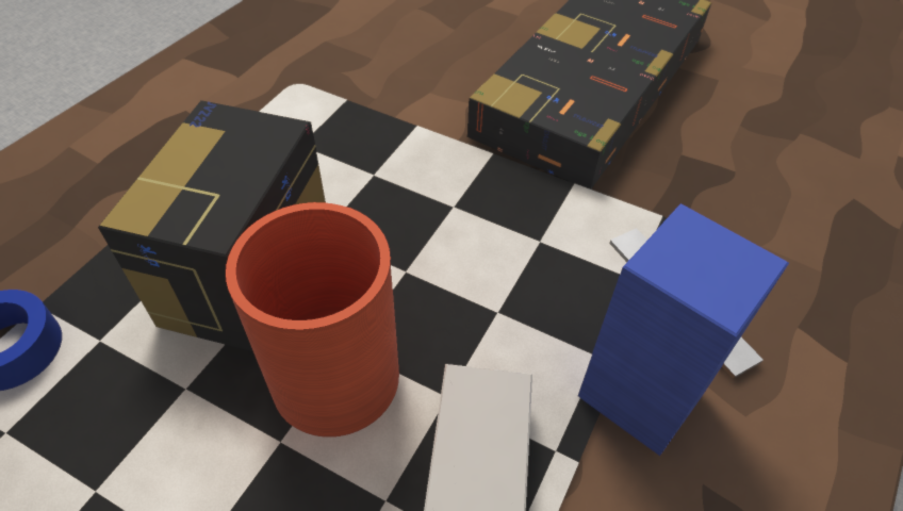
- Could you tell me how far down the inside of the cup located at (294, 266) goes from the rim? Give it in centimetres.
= 9
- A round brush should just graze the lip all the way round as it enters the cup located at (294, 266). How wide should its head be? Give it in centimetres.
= 6
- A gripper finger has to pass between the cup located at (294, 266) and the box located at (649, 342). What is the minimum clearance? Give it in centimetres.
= 9
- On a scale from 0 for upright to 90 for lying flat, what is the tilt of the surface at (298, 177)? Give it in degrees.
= 0
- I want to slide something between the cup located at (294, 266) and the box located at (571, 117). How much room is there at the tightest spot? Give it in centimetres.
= 16
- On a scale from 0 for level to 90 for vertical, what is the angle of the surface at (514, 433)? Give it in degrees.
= 0
